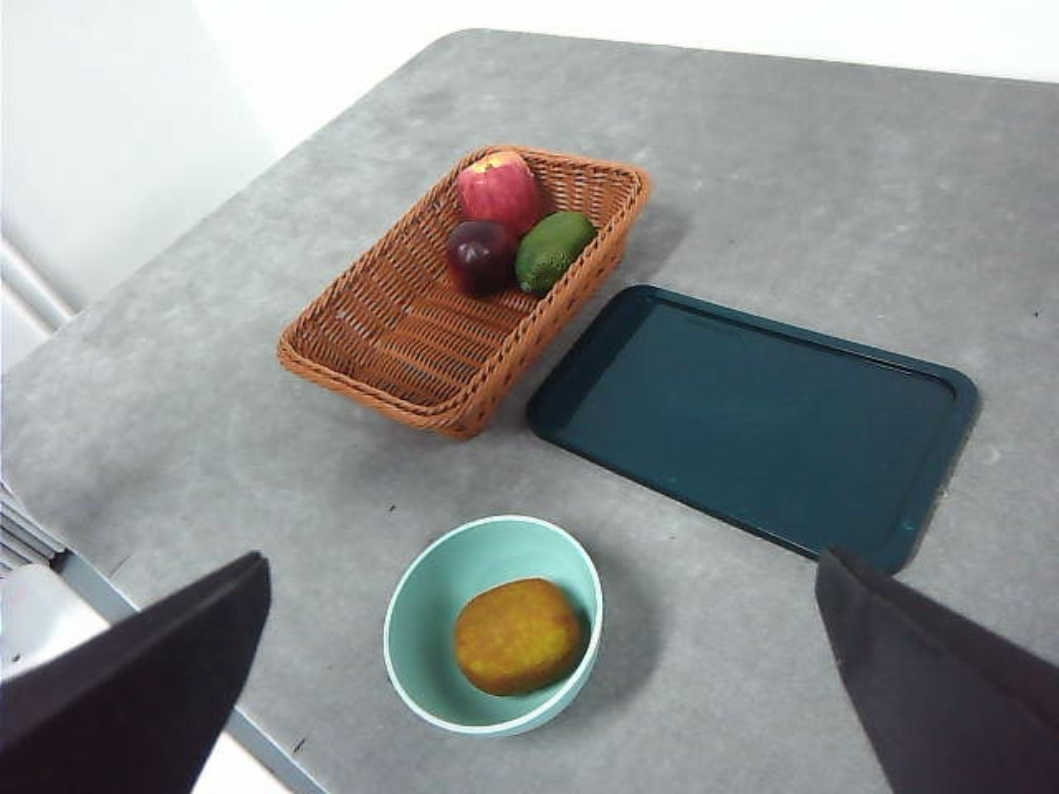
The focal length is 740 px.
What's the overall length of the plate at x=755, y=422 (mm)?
267
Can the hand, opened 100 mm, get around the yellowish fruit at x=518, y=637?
yes
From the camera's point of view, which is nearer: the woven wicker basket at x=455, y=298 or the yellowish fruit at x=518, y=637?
yellowish fruit
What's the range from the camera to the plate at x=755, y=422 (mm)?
494
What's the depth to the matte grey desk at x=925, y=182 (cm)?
61.0
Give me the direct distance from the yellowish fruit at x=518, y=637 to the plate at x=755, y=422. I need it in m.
0.212
